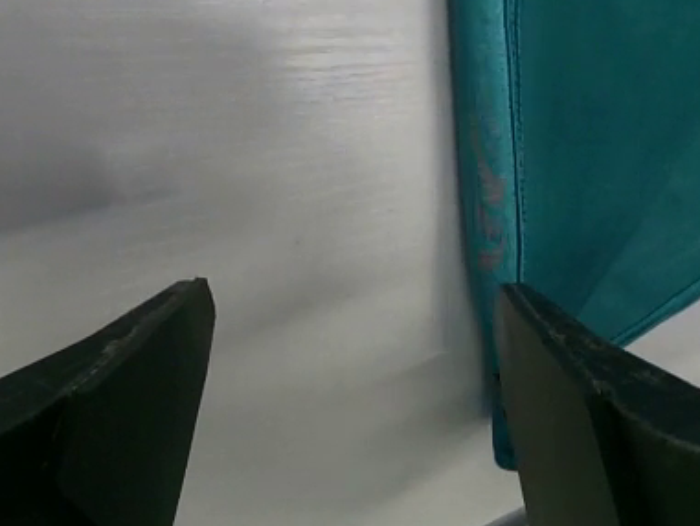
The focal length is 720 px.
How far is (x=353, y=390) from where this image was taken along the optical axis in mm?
254

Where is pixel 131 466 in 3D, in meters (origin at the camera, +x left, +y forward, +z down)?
(0.032, 0.110, 0.030)

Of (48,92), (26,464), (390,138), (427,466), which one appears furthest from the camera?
(427,466)

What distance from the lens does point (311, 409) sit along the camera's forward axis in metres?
0.246

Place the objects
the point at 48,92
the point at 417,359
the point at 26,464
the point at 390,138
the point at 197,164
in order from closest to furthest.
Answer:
1. the point at 26,464
2. the point at 48,92
3. the point at 197,164
4. the point at 390,138
5. the point at 417,359

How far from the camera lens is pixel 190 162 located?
17.3 centimetres

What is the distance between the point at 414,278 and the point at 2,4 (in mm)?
146

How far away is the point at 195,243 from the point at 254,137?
0.104 feet

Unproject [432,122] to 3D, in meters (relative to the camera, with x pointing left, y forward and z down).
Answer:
(-0.024, 0.207, -0.041)

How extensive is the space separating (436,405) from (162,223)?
0.496 ft

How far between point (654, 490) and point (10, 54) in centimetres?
13.4

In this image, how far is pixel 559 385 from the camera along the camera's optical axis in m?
0.103

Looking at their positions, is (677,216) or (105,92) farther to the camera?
(677,216)

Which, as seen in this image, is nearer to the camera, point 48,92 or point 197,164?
point 48,92

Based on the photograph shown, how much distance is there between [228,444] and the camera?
0.234 meters

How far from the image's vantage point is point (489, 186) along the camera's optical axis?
0.222 m

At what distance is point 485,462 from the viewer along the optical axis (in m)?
0.335

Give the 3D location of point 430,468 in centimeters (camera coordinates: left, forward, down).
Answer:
(-3.5, 31.0, 8.6)

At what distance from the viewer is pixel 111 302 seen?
0.597ft

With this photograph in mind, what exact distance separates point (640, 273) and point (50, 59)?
260 mm

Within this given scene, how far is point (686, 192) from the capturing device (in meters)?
0.302

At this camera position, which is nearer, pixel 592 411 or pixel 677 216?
pixel 592 411

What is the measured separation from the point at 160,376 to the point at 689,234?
27.7 cm
